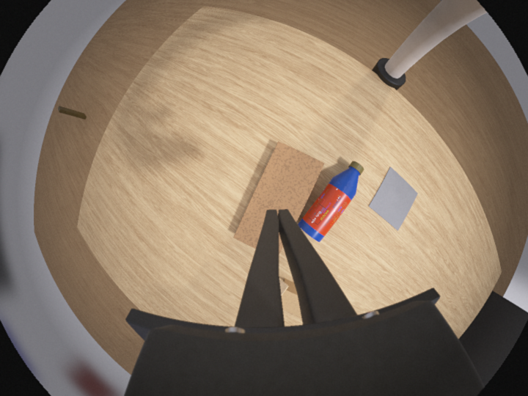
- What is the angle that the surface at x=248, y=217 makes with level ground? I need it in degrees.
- 0°.
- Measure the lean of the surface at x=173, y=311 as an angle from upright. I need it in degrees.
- 90°.
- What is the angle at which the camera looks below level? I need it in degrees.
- 82°.
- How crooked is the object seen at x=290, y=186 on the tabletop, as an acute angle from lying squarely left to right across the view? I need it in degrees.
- 65°.
